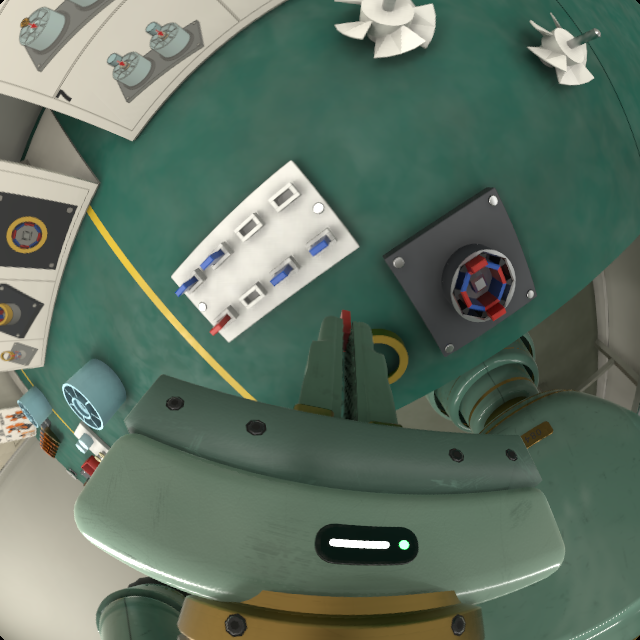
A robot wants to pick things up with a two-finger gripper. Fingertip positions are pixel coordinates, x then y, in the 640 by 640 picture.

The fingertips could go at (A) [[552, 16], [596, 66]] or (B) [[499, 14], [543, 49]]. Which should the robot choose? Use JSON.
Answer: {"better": "A", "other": "finger_hits_object"}

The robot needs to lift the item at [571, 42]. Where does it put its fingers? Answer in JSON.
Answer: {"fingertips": [[552, 28], [595, 66]]}

